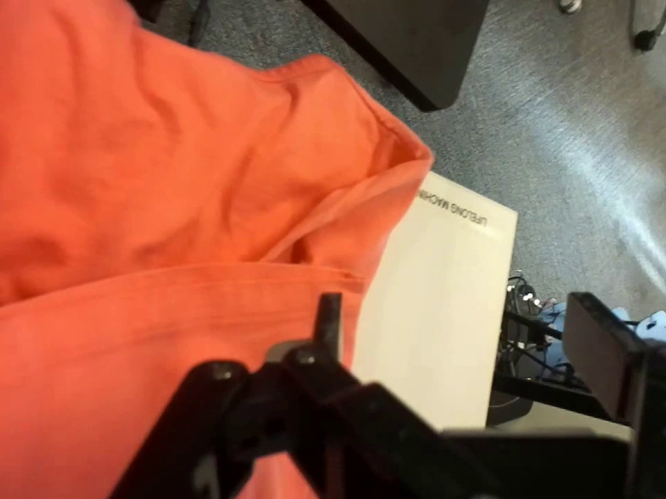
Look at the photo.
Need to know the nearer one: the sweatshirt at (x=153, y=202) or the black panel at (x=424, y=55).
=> The sweatshirt is closer to the camera.
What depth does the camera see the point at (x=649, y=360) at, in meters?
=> 0.114 m.
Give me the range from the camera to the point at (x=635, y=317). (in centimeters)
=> About 216.6 cm from the camera.
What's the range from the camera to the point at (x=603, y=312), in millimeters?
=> 138 mm, roughly.
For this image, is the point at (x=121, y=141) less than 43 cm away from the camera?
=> Yes.
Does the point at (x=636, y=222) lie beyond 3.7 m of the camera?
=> No.
